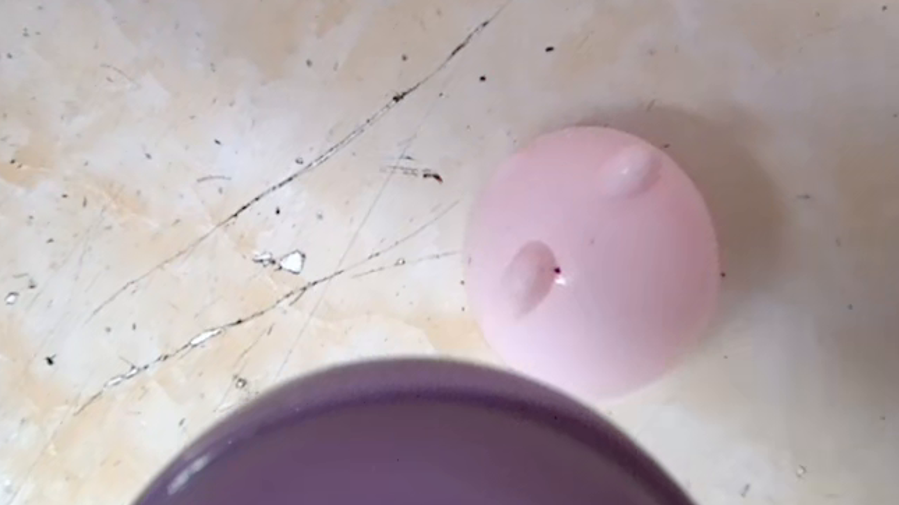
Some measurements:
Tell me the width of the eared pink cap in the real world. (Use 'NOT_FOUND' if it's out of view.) 6.2 centimetres.
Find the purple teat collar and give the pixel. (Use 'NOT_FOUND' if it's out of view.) x=404, y=494
